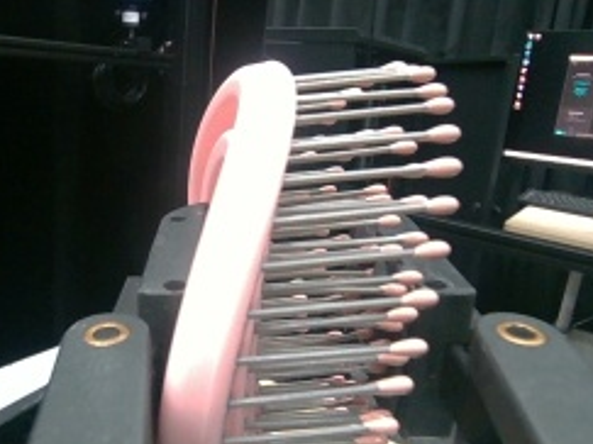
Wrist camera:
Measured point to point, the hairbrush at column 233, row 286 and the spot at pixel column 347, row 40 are 4.8 ft apart.
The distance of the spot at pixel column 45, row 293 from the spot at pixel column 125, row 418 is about 4.7 ft.
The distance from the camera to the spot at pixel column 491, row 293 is 5.6 ft.
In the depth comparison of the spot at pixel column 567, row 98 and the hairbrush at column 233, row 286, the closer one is the hairbrush at column 233, row 286.
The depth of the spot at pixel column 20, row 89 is 3.7 ft.
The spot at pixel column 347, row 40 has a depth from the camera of 4.8 ft.
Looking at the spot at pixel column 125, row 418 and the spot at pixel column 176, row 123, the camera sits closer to the spot at pixel column 125, row 418.
